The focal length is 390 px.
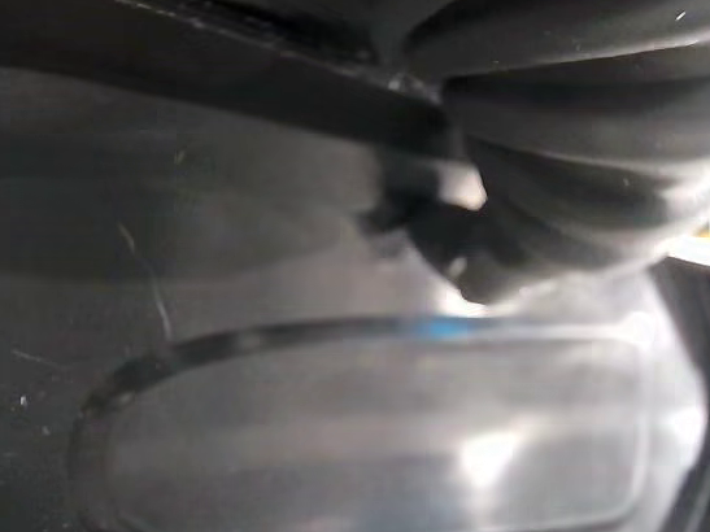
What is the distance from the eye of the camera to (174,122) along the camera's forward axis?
8.1 centimetres

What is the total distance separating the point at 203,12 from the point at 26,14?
0.093ft

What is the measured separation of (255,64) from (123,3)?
0.077 ft

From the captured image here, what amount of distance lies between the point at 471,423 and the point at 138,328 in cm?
9.1

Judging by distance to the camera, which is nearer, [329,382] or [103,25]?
[103,25]

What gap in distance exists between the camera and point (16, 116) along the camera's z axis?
0.233 feet

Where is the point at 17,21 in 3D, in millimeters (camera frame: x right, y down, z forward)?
(-56, -41, 67)

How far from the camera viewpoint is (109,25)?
0.071 metres

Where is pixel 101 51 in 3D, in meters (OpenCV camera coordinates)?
(-0.046, -0.038, 0.073)

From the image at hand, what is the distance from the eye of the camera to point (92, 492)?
0.077 metres

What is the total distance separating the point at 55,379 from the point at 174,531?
0.042m

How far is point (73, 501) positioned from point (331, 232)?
0.260ft

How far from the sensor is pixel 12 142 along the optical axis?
0.071 metres

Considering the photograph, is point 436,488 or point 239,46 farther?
point 436,488

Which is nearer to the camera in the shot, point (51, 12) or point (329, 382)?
point (51, 12)

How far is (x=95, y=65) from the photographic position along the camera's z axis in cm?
7.4

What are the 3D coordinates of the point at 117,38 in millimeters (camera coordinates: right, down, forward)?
(-42, -40, 72)

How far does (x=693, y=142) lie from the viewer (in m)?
0.048

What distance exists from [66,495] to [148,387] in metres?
0.026

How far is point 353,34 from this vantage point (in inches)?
3.12

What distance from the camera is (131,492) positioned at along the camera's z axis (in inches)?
3.12
